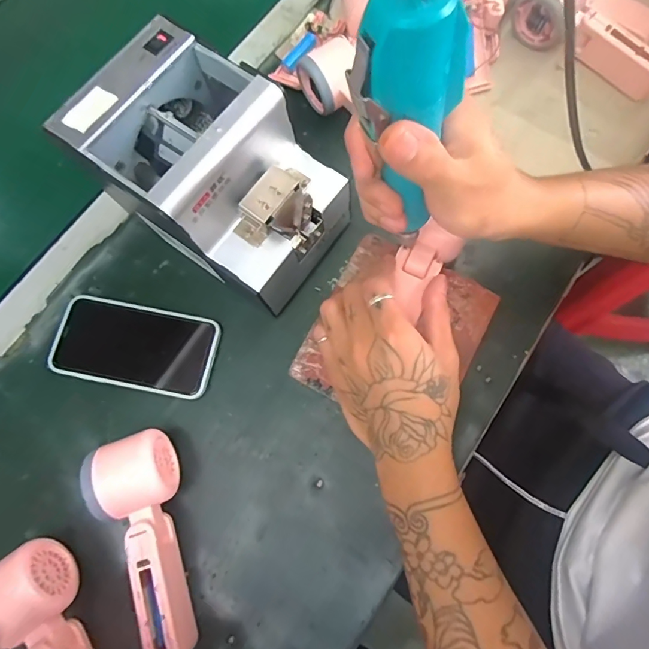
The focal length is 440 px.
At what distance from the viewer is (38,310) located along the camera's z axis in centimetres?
43.2

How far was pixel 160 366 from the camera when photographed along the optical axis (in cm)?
41.1

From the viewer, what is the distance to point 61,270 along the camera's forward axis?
1.454ft

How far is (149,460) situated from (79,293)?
0.186m

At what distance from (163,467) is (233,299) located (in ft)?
0.504

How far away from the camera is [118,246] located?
0.440 meters

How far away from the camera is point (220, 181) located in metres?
0.312

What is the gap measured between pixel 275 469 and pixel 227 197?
0.235 m

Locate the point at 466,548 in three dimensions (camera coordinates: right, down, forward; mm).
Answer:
(95, 148, 292)

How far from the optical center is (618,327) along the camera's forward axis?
0.943 m

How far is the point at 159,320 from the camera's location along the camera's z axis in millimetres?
421

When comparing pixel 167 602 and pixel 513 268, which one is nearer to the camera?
pixel 167 602

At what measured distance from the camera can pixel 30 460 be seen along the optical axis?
1.361 ft

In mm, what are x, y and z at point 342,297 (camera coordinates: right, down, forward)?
(14, -21, 332)

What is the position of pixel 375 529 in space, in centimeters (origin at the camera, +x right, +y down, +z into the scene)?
(4.3, 16.9, 36.9)

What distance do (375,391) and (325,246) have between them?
15.1 centimetres

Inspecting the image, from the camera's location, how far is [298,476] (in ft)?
1.278

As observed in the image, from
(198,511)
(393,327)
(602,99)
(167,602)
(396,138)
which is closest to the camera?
(396,138)

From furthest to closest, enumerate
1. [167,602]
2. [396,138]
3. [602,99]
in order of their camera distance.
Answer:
[602,99] → [167,602] → [396,138]

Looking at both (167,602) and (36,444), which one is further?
(36,444)

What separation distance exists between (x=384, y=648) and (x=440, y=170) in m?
0.522

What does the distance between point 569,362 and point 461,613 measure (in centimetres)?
35.8

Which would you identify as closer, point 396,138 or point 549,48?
point 396,138
